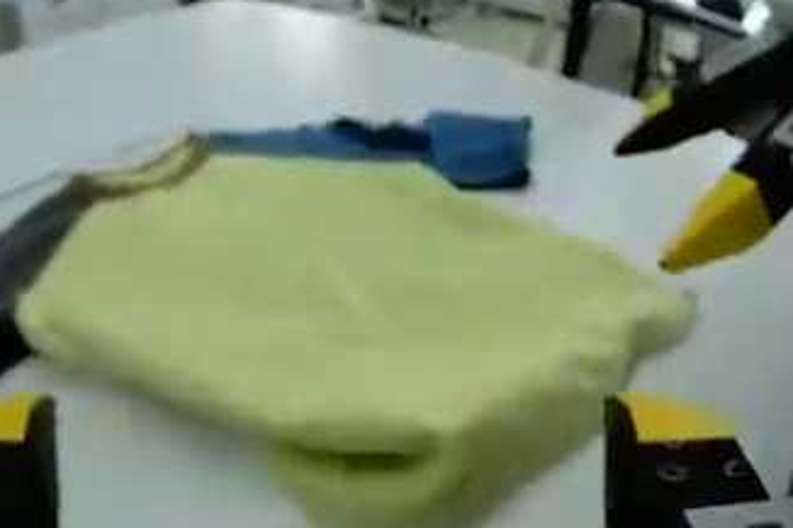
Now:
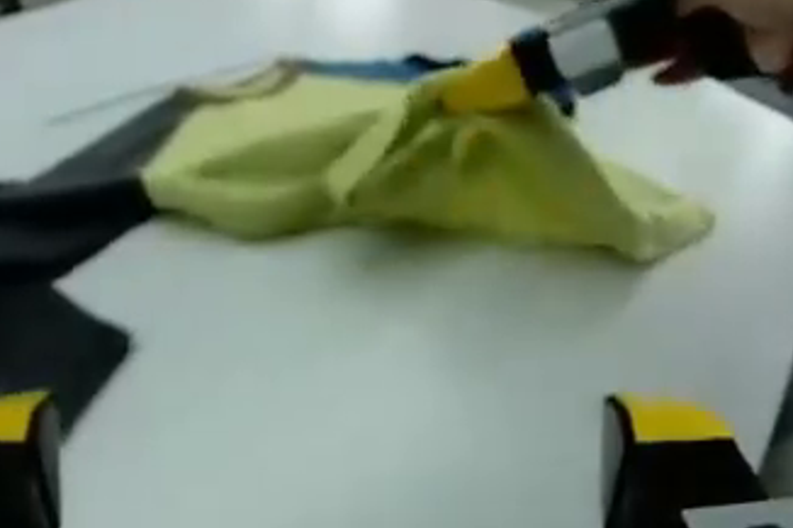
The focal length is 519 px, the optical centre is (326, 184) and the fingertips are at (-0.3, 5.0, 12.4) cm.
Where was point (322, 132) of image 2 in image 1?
[231, 233]
